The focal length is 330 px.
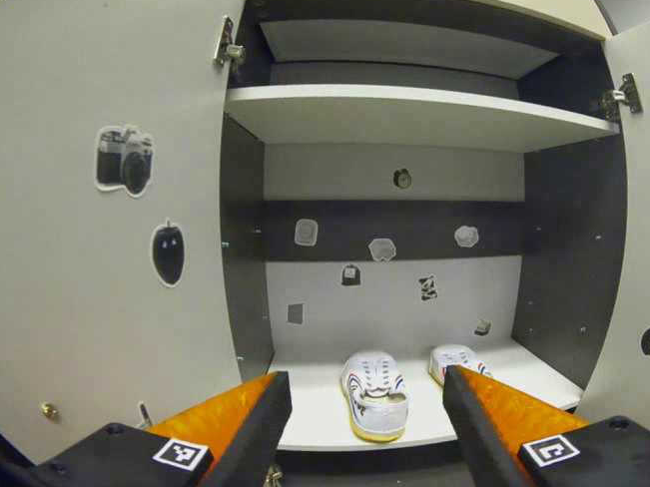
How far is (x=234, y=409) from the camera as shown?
0.109 metres

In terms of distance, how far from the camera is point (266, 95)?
30.1 centimetres

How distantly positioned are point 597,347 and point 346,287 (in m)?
0.459

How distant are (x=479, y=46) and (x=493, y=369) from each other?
647 millimetres

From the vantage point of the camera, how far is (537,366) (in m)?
0.452

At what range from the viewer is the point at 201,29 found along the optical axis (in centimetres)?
18.4

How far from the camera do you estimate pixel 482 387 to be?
0.369 ft

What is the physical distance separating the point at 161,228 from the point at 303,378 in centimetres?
43.9

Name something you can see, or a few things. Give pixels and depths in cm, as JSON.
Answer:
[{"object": "shoe cabinet", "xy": [415, 116], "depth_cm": 35.9}]

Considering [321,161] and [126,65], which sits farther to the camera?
[321,161]

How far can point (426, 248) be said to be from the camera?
58.0 cm

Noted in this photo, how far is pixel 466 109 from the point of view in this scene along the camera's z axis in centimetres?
30.8

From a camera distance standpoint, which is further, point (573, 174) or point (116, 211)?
point (573, 174)

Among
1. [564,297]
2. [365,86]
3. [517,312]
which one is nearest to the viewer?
[365,86]

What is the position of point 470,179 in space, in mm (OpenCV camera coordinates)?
(279, -140, 556)

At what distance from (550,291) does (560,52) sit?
48.5cm

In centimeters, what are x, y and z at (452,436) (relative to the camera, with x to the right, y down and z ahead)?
(15.2, 28.6, 31.4)

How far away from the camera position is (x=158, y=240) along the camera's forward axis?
0.178 meters
